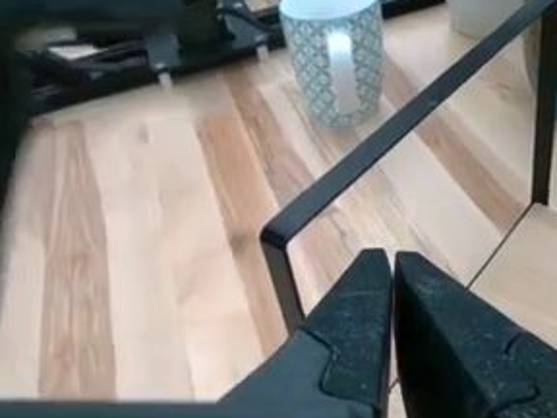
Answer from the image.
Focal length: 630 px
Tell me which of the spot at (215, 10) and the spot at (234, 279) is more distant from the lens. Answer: the spot at (215, 10)
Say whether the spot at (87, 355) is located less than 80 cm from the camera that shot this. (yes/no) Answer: yes
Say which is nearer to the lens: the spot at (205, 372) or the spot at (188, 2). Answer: the spot at (205, 372)
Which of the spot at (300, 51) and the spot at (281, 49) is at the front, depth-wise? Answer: the spot at (300, 51)
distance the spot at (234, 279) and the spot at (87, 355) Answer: 10.2 cm
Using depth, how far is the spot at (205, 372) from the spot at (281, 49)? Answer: 41.3 cm
